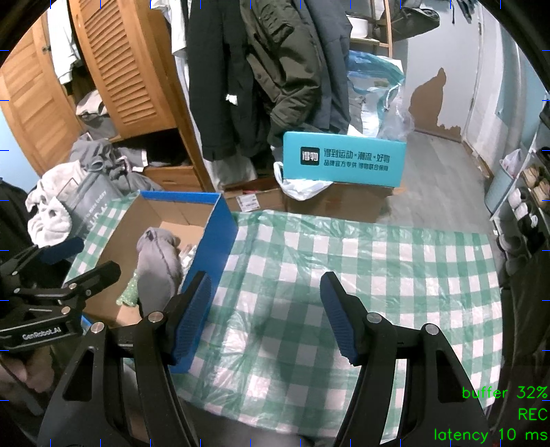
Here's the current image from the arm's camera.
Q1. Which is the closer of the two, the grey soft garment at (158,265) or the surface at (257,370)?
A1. The surface at (257,370)

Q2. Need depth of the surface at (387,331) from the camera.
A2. 2.5in

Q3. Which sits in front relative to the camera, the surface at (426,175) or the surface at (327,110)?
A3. The surface at (327,110)

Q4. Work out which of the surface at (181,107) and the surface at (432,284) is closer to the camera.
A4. The surface at (432,284)

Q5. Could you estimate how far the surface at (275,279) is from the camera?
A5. 14.3in

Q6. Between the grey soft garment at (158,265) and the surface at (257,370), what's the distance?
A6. 9.8in

